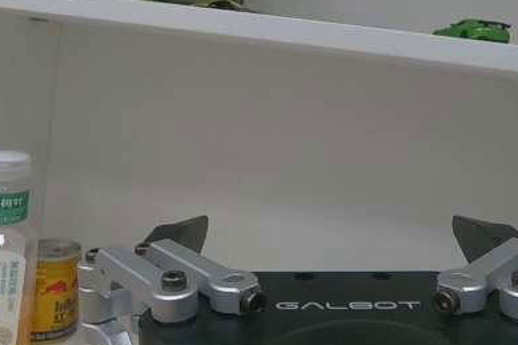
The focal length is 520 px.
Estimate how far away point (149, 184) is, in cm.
64.8
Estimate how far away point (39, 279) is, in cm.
52.0
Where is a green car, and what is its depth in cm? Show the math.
Location: (473, 28)
Endpoints: (446, 26), (511, 33)
Span in the image = √((511 − 446)² + (33 − 26)²) = 65 px
Actual span ≈ 5.3 cm
Distance from the camera = focal length × actual span ÷ span in the image = 520 × 5.3 ÷ 65 = 42.4 cm
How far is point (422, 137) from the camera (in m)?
0.599
